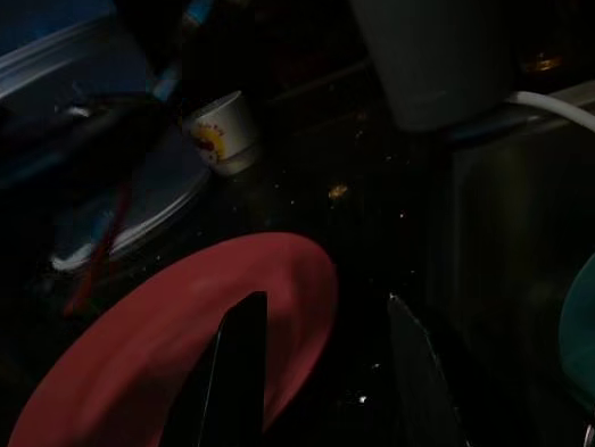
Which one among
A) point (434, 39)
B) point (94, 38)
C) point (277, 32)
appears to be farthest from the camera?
point (277, 32)

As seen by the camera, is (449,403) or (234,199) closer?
(449,403)

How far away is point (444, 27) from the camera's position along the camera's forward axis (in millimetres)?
380

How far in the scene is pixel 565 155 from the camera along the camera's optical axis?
0.385 meters

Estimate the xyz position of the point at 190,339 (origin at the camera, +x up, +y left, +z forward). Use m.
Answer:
(-0.079, 0.073, 0.308)

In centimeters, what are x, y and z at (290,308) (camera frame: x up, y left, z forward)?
(-5.2, 0.4, 27.6)

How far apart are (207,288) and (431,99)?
259mm

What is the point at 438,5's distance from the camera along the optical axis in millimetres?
371

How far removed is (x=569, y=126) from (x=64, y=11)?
52.0 cm

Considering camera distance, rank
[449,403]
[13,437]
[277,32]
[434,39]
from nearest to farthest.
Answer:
[449,403], [13,437], [434,39], [277,32]

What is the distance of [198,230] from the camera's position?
49.4 centimetres

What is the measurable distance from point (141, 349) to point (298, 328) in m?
0.136

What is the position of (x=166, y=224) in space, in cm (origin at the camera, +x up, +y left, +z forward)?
(-0.1, 15.6, 54.1)

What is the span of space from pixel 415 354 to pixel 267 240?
10.13 inches

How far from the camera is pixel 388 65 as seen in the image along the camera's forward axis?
42.3 centimetres

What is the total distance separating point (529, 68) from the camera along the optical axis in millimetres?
438

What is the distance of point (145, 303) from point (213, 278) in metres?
0.060

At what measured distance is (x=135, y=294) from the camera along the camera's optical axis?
0.369 meters

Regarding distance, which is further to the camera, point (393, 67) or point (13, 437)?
point (393, 67)

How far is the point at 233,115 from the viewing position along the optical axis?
0.572m

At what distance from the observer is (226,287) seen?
342 millimetres

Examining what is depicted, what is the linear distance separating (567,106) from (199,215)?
0.380m

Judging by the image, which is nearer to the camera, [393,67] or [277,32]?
[393,67]
